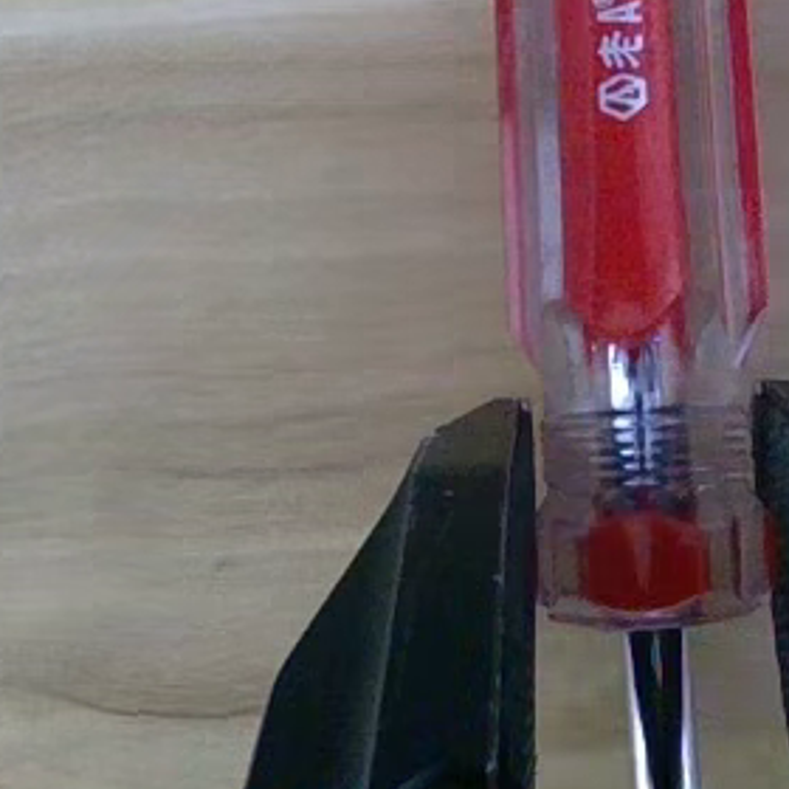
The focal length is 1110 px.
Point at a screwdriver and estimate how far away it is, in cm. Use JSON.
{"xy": [629, 119], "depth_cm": 8.9}
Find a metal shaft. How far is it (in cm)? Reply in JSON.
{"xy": [666, 767], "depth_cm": 9.2}
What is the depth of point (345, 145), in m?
0.11
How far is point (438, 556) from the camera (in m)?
0.07
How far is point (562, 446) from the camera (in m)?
0.09
